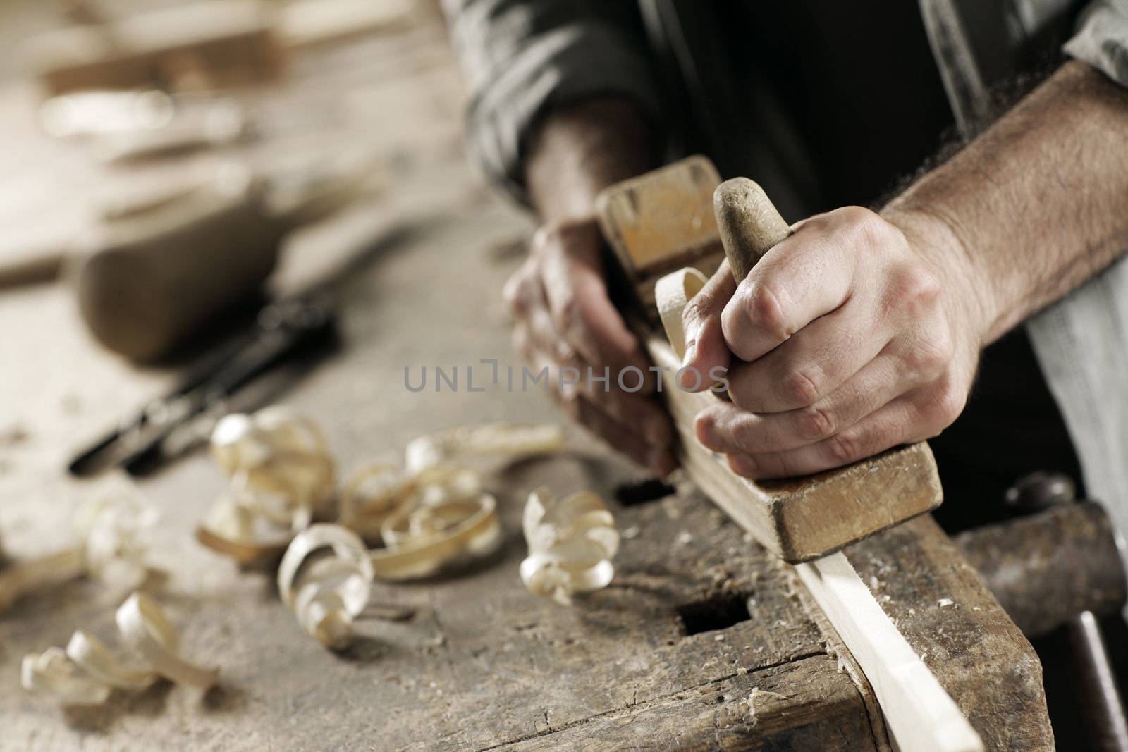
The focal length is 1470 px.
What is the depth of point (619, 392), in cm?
53.9
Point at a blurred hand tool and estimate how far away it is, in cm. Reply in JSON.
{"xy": [193, 253], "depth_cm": 78.6}
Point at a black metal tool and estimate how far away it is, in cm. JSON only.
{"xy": [210, 388], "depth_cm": 71.4}
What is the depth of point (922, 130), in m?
0.619
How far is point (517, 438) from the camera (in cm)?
59.9
